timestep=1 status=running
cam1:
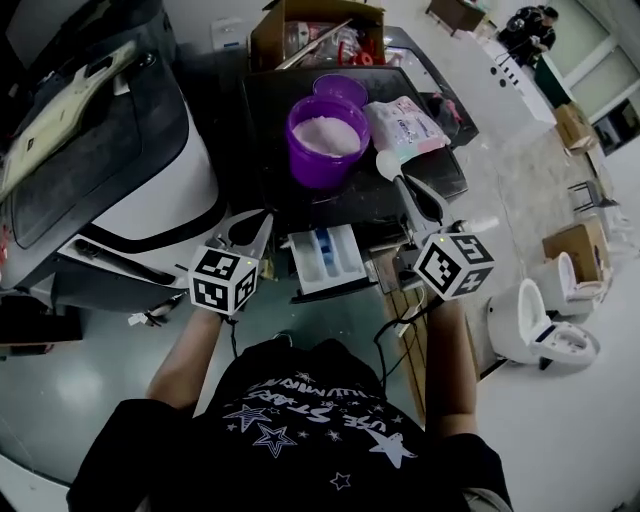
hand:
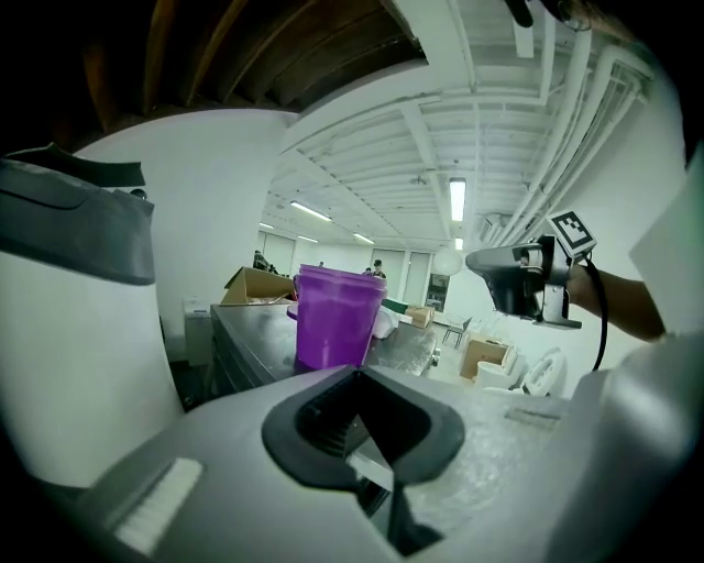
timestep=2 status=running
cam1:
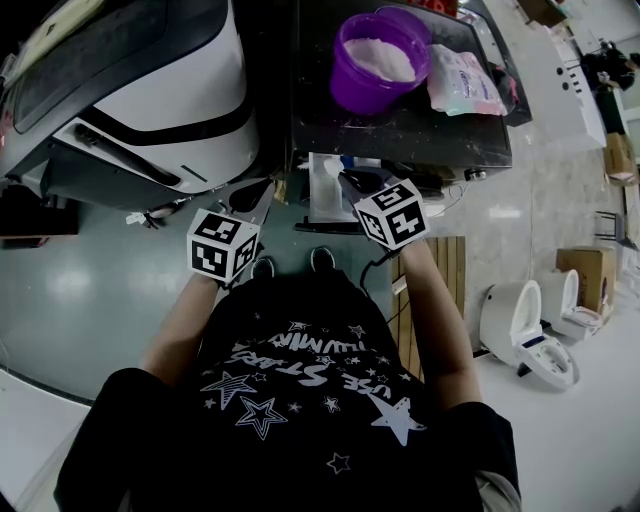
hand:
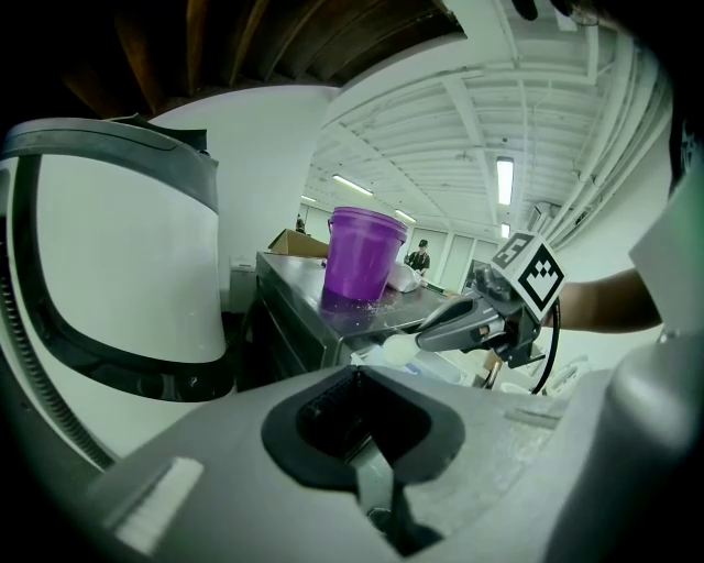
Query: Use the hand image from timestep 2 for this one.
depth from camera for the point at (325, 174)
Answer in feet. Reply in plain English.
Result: The estimated depth of the point at (325, 174) from the camera is 11.7 ft.
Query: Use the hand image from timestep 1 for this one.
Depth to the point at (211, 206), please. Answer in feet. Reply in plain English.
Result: In camera coordinates, the point at (211, 206) has a depth of 3.1 ft.
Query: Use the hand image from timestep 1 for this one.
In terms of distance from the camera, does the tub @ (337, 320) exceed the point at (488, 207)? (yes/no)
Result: No
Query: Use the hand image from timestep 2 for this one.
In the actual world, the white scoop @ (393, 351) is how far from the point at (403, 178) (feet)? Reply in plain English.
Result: Between the white scoop @ (393, 351) and the point at (403, 178), the distance is 12.0 ft.
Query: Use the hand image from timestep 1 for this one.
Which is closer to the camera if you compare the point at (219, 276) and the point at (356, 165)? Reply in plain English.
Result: Of the point at (356, 165) and the point at (219, 276), the one nearer the lens is the point at (219, 276).
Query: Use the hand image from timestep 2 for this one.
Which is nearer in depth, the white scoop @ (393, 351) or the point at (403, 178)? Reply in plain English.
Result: Looking at the white scoop @ (393, 351) and the point at (403, 178), what sits nearer the lens is the white scoop @ (393, 351).
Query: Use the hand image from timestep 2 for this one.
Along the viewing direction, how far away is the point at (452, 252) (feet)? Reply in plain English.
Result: In camera coordinates, the point at (452, 252) has a depth of 15.9 ft.
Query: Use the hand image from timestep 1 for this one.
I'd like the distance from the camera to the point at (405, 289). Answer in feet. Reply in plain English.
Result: The camera is separated from the point at (405, 289) by 16.3 ft.
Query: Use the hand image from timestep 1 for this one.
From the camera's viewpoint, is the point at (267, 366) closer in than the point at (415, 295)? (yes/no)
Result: Yes
